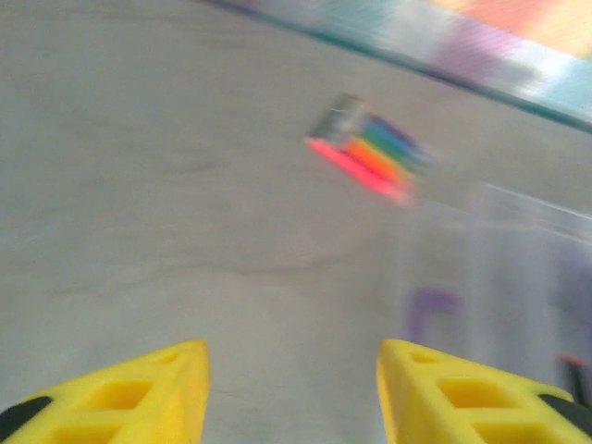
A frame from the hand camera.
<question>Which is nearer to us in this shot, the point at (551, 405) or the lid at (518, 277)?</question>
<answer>Should be the point at (551, 405).</answer>
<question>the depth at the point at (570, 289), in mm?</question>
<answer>423 millimeters or so.</answer>
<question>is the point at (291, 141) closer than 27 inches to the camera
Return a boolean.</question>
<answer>True</answer>
